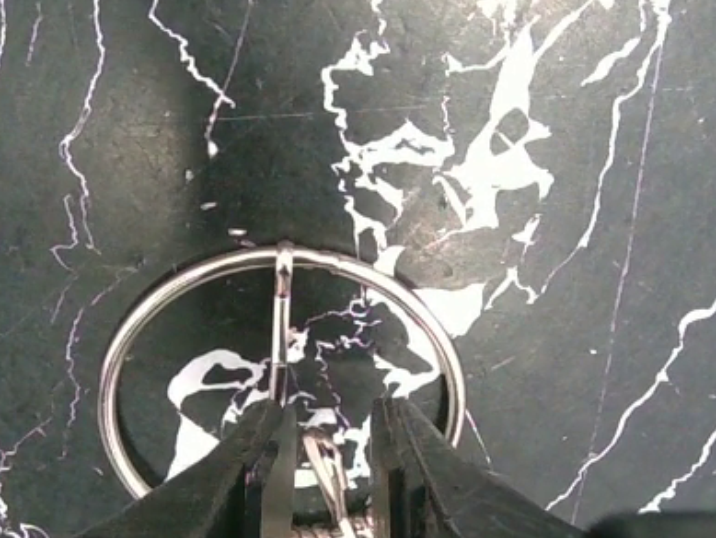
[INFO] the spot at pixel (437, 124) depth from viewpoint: 14.3 cm.
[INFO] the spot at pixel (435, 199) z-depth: 15.0 cm.
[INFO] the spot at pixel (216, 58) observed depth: 13.4 cm.
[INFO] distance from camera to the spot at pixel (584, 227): 15.6 cm.
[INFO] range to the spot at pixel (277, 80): 13.7 cm.
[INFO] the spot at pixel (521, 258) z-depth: 15.8 cm.
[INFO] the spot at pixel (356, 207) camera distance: 14.9 cm.
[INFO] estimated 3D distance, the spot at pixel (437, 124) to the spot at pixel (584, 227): 4.0 cm.
